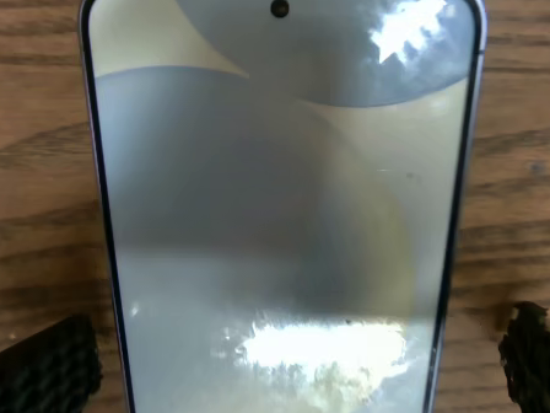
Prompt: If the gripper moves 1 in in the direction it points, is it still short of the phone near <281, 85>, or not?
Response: no

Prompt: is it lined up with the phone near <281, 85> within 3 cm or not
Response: no

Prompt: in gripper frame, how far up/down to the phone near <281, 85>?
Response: 2.2 in up

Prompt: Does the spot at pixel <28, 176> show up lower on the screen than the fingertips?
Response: no

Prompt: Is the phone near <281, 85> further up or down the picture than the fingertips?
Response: up

